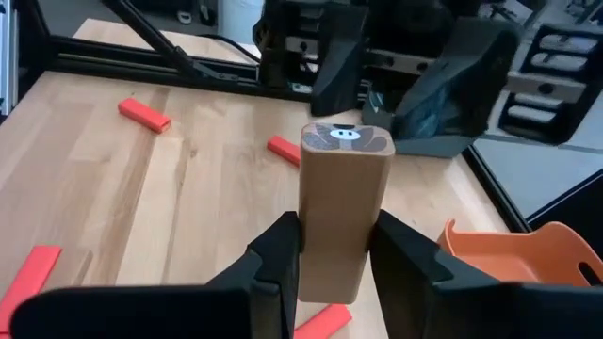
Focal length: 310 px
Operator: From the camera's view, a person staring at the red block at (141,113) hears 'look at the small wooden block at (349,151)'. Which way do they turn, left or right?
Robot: Right.
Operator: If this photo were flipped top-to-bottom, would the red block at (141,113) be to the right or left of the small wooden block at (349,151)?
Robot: Left.
